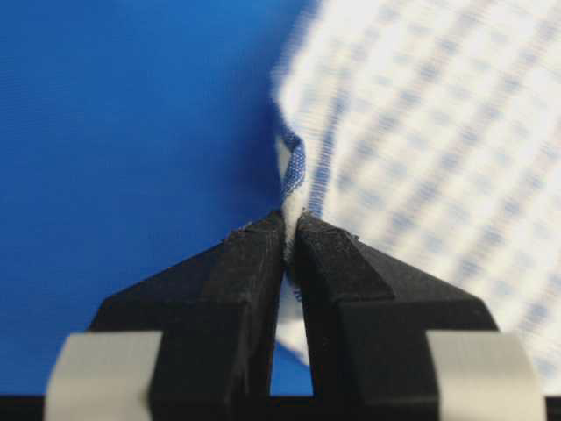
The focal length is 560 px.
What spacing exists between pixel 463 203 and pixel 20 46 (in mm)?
179

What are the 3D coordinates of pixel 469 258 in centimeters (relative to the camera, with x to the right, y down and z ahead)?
(6.9, 1.8, 19.4)

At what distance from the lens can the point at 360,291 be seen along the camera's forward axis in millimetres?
84

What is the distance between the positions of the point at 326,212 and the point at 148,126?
0.246ft

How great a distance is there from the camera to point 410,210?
0.641 feet

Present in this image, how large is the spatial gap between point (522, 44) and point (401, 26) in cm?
4.5

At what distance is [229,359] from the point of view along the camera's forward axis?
2.61 inches

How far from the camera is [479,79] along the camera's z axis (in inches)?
7.94

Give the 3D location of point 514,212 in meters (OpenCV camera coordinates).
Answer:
(0.085, 0.002, 0.193)

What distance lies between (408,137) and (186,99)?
84mm

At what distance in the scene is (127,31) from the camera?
0.716 ft

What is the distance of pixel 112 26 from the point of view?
8.61 inches

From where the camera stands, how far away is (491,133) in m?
0.198

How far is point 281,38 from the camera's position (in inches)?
8.39

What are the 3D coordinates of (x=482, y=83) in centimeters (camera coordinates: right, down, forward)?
(7.7, -4.5, 20.1)

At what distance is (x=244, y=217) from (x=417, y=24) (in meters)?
0.096

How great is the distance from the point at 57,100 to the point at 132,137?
0.034 m

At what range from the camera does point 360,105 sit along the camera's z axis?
7.87 inches
